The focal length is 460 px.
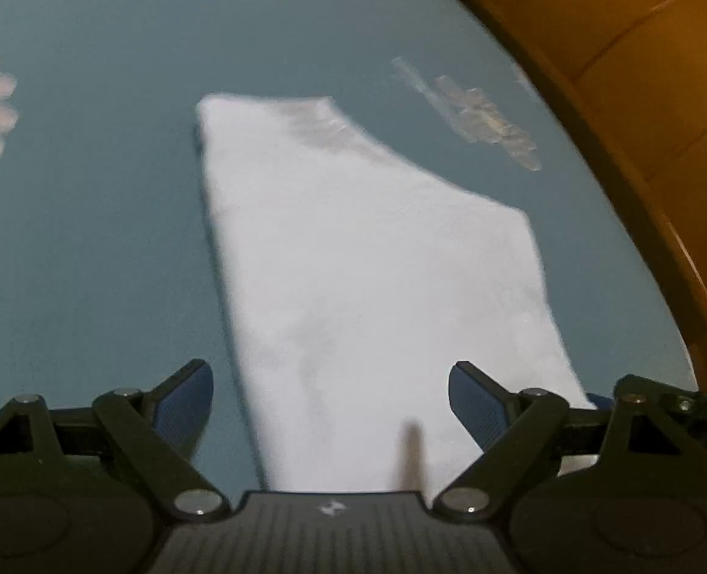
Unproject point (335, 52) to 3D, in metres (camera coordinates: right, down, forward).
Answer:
(-0.014, -0.216, 0.378)

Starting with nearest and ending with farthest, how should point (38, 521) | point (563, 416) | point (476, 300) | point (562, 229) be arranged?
point (38, 521) < point (563, 416) < point (476, 300) < point (562, 229)

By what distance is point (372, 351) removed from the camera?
0.691 feet

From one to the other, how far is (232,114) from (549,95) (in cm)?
78.0

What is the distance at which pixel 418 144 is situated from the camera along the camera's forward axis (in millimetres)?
368

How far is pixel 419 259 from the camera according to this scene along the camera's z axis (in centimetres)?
26.8

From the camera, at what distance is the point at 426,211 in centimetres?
30.0

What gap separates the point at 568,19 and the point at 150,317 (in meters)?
0.998

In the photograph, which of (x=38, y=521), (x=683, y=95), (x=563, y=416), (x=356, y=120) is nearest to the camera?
(x=38, y=521)

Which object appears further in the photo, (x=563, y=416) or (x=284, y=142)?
(x=284, y=142)

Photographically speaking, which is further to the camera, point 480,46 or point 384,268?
point 480,46

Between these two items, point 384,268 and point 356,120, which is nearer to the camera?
point 384,268

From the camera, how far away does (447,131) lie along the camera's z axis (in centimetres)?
42.3

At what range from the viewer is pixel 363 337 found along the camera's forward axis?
8.32 inches

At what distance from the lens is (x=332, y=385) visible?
0.188 meters

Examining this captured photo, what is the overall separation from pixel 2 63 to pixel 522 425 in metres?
0.276

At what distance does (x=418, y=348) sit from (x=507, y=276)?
0.399 ft

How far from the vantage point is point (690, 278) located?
573 mm

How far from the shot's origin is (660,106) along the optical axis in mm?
636

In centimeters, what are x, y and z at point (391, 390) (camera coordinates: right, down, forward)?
(1.8, 4.8, 20.5)

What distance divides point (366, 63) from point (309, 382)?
34.0 cm

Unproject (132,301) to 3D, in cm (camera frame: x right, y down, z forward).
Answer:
(-8.3, 0.6, 15.6)

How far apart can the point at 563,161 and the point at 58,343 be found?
0.702 metres
